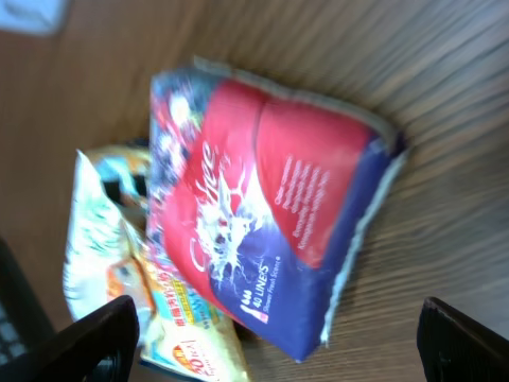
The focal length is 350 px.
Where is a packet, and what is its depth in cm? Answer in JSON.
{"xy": [277, 160], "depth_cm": 14.8}
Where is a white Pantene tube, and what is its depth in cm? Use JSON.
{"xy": [25, 16], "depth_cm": 27.5}
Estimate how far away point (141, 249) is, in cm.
24.1
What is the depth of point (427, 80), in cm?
15.7
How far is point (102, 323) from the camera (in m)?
0.077
